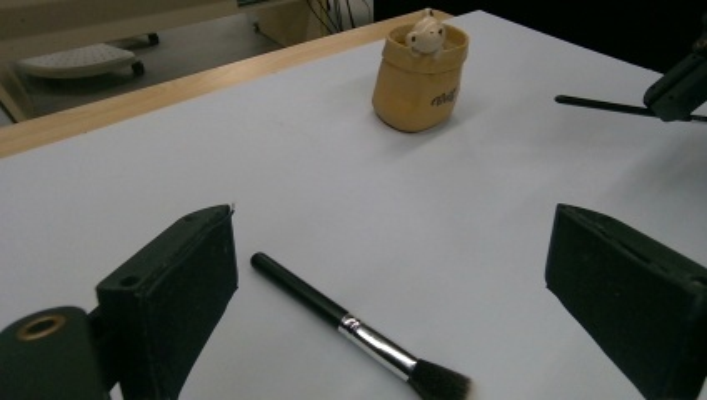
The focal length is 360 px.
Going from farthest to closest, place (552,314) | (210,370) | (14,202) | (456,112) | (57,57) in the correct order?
(57,57) → (456,112) → (14,202) → (552,314) → (210,370)

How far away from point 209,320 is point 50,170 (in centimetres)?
30.7

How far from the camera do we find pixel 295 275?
22.2cm

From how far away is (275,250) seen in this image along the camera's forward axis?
0.24 meters

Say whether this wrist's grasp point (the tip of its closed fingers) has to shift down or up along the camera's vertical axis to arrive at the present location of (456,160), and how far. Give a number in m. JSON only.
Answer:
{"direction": "up", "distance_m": 0.042}

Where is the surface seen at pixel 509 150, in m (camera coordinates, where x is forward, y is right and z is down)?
(0.332, 0.143, -0.045)

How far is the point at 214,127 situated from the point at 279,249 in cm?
16.5

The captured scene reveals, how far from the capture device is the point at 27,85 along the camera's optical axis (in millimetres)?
1550

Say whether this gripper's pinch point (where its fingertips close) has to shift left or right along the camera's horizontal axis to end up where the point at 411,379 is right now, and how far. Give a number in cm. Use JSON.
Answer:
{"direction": "right", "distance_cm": 1.9}

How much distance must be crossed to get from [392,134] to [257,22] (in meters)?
2.02

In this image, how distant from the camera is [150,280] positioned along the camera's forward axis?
0.06m

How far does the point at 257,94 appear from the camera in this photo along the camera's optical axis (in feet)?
1.28

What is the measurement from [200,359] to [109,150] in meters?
0.22

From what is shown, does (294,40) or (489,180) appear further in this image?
(294,40)

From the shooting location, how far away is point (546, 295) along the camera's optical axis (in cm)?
22.6

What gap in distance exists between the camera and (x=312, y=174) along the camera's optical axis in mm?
302

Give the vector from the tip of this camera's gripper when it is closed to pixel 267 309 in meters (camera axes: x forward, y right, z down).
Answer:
(0.101, -0.061, 0.058)

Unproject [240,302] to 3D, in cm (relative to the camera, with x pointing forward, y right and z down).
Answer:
(21.7, -6.8, 6.2)

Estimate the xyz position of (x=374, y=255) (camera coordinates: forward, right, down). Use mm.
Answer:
(245, 14, 38)

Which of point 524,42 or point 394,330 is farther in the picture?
point 524,42

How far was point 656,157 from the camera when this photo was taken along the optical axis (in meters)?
0.33

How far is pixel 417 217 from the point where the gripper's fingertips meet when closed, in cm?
16.1

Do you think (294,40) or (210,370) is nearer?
(210,370)

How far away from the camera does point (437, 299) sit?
8.77 inches

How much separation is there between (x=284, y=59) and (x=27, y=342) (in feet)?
1.62

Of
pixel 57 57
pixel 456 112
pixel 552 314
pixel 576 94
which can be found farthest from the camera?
pixel 57 57

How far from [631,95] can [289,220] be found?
418 mm
